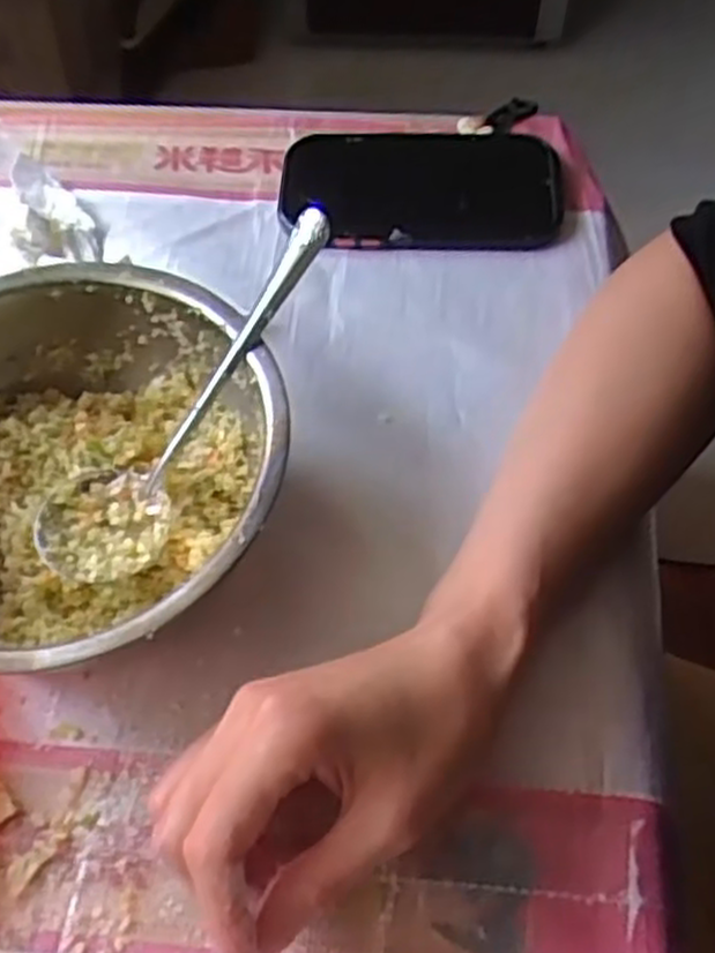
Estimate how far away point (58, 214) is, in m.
0.493
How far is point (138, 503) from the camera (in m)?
0.357
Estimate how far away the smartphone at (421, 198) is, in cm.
51.7
